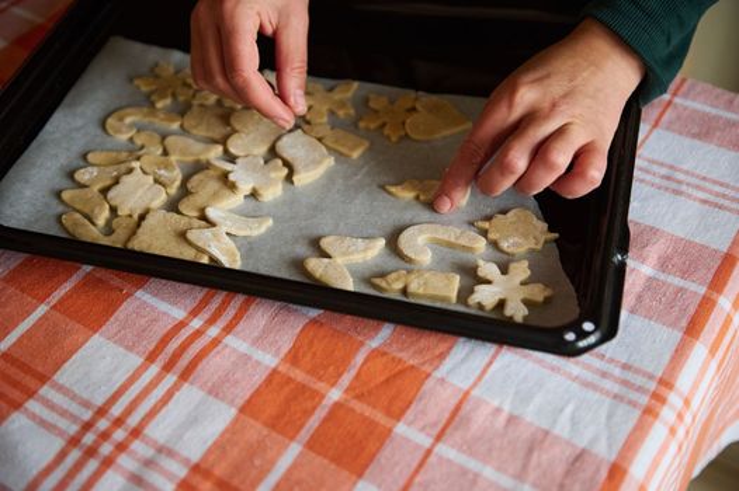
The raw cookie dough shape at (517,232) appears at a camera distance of 93.8 cm.
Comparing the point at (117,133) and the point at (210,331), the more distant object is the point at (117,133).
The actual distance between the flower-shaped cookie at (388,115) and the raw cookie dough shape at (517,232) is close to 18.7 cm.
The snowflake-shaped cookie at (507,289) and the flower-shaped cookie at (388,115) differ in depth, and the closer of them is the snowflake-shaped cookie.
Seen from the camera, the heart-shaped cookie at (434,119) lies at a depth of 104.5 cm.
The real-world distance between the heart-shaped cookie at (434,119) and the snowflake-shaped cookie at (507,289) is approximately 21.7 cm.
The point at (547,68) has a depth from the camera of 94.4 cm.
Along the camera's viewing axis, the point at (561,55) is 94.9 cm out.
